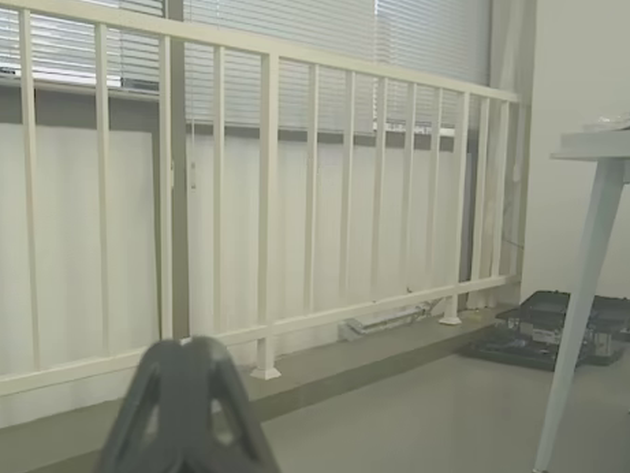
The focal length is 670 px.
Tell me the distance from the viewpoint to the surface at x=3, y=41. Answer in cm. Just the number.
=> 127.0
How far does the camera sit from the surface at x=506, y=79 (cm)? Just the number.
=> 288.1
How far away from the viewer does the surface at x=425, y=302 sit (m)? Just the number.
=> 2.428
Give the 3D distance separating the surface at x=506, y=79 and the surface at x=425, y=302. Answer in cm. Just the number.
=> 104.3
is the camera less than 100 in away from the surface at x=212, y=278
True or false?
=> True
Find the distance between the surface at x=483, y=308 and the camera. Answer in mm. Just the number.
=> 2698
